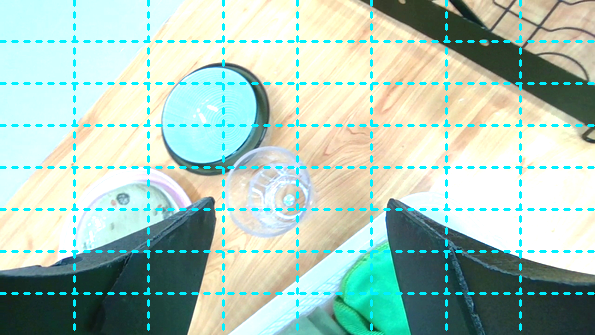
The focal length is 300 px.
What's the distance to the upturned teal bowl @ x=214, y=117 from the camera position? Around 377 millimeters
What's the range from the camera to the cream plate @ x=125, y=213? Around 395 millimeters
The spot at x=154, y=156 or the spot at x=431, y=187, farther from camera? The spot at x=154, y=156
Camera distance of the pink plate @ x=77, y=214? Around 389 millimeters
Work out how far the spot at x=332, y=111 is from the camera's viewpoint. Around 372 millimeters
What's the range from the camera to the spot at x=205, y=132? Around 374 millimeters
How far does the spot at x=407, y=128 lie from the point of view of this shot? Around 348 millimeters
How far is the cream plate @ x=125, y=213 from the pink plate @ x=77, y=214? Around 61 millimeters
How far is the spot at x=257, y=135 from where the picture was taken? Around 314 millimeters
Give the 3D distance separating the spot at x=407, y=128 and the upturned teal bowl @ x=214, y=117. Around 234 millimeters
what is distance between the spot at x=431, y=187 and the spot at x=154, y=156 Around 357 millimeters
